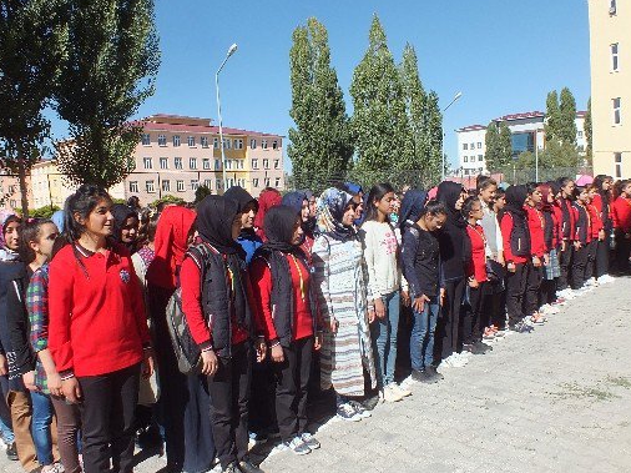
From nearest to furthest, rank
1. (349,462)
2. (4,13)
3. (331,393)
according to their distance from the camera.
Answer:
(349,462)
(331,393)
(4,13)

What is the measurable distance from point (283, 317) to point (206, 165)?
64860mm

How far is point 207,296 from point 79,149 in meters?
17.2

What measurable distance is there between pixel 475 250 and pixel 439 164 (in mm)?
28074

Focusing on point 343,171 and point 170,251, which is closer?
point 170,251

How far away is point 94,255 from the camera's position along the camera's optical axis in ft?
10.0

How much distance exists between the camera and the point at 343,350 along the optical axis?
4.41m

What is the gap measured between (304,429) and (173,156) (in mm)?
62680

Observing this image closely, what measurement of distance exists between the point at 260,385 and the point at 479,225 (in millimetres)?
3389

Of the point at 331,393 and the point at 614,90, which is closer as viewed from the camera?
the point at 331,393

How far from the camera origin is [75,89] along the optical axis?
57.5 ft

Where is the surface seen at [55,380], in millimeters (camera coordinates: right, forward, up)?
(-1471, 3039, -811)

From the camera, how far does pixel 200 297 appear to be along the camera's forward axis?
11.0ft

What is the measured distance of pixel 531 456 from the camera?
144 inches

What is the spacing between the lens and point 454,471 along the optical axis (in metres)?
3.53

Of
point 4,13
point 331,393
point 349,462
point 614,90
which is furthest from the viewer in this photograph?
point 614,90

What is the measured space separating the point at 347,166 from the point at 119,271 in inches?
1239

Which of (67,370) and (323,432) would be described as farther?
(323,432)

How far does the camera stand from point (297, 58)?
33.2 m

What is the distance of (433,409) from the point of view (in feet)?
14.9

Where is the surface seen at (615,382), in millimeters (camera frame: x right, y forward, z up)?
(2804, 4890, -1363)

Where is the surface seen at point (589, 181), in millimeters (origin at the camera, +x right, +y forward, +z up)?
(5243, 9982, 1052)

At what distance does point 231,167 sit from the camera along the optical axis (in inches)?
2777
